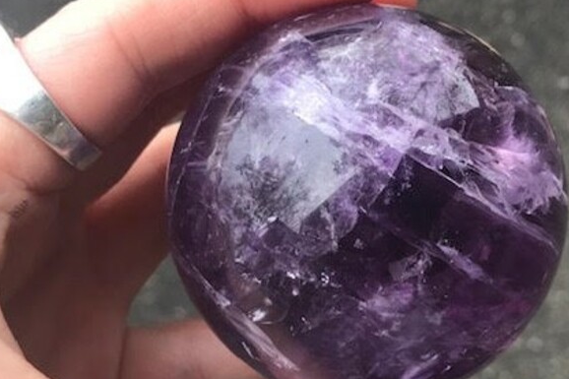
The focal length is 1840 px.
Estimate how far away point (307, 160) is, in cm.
28.4
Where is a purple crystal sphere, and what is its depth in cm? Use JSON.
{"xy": [365, 203], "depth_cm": 28.3}
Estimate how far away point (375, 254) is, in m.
0.283
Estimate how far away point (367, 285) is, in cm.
28.4
